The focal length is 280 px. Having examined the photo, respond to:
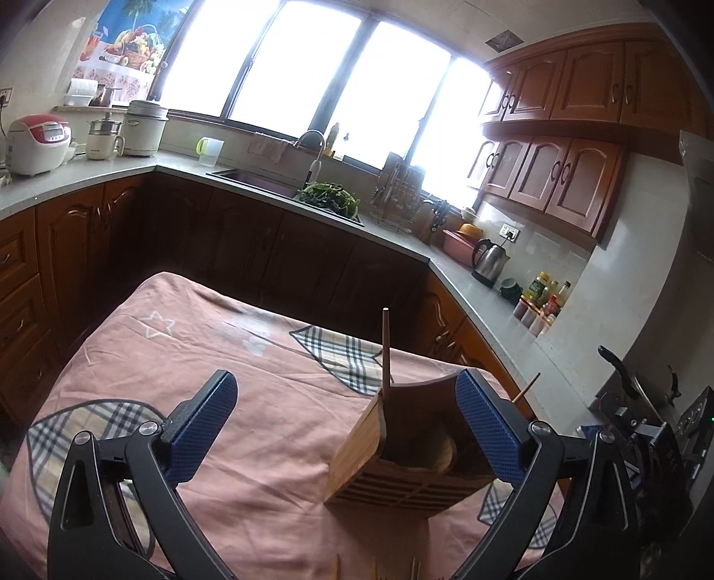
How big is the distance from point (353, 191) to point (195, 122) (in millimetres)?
1172

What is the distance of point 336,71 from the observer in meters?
1.429

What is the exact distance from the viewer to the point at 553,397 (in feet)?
1.714

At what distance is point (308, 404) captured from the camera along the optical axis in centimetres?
35.0

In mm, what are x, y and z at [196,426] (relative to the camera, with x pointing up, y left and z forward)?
(-44, 49, 75)

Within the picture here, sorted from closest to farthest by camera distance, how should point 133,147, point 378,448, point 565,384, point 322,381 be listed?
point 378,448 → point 322,381 → point 565,384 → point 133,147

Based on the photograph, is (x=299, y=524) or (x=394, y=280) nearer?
(x=299, y=524)

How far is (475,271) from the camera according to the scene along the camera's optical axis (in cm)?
138.1

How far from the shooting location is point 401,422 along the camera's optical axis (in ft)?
0.777

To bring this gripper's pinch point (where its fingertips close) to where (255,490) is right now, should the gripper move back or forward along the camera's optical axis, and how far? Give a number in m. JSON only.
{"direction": "forward", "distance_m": 0.084}

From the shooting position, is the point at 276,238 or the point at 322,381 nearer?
the point at 322,381

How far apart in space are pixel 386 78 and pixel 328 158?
78.1cm

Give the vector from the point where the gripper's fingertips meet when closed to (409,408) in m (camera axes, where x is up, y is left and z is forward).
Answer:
(-0.072, -0.061, 0.103)

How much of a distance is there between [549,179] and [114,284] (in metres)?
2.060

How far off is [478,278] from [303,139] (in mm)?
1290

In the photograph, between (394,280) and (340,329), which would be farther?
(340,329)

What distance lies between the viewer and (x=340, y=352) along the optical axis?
0.482 m

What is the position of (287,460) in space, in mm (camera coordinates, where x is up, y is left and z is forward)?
(-188, 63, 265)

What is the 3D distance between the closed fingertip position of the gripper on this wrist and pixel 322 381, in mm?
290

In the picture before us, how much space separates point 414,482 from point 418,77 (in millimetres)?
2179

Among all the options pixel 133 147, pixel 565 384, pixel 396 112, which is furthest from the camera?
pixel 396 112

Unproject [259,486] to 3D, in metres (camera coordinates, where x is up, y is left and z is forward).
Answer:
(-0.197, 0.086, 0.221)

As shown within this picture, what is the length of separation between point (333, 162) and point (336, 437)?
1569mm

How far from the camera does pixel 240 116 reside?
1.543 m

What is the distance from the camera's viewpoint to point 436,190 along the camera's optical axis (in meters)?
1.837

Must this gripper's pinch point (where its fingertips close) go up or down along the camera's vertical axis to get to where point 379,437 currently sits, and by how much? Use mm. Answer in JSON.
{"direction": "down", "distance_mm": 74}

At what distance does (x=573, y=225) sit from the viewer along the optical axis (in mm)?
745
